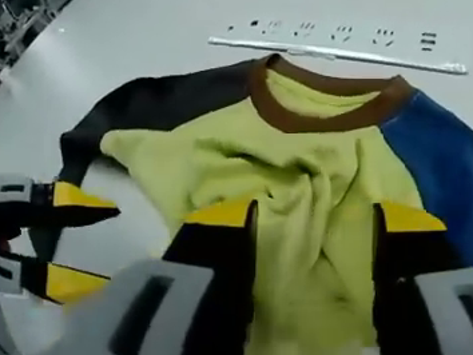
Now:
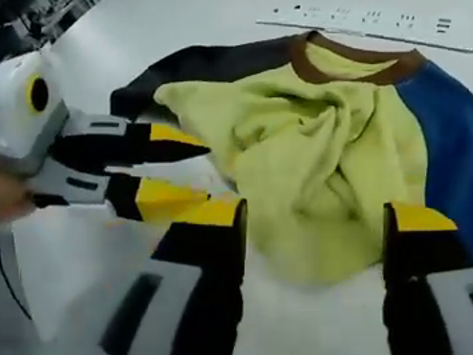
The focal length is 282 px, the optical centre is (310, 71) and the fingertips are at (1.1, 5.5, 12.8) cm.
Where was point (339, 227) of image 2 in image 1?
[326, 316]
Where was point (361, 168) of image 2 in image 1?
[346, 247]
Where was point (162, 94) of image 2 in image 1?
[107, 143]
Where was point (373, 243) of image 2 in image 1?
[363, 323]
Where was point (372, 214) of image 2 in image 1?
[361, 296]
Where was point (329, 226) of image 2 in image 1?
[314, 317]
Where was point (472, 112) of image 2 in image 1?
out of view
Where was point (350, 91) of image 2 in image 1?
[326, 153]
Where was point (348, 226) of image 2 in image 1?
[335, 313]
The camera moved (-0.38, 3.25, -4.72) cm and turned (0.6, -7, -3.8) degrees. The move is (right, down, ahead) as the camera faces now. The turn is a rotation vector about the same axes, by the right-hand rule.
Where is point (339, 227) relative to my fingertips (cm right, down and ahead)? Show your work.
In image 1: (326, 316)
Lens distortion: too large to triangulate
Depth ≈ 15.5 cm
Right of the camera ≈ 1.8 cm
Down from the camera ≈ 9.7 cm
Offset = (right, down, depth) - fingertips = (1.8, 9.7, 15.5) - (1.1, 5.5, 12.8) = (0.7, 4.2, 2.7) cm
Would the fingertips close on that exact spot? no
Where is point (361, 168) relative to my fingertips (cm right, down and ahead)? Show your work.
In image 1: (346, 247)
Lens distortion: too large to triangulate
Depth ≈ 17.3 cm
Right of the camera ≈ 3.3 cm
Down from the camera ≈ 6.3 cm
Offset = (right, down, depth) - fingertips = (3.3, 6.3, 17.3) - (1.1, 5.5, 12.8) = (2.2, 0.8, 4.5) cm
Would the fingertips close on that exact spot? no
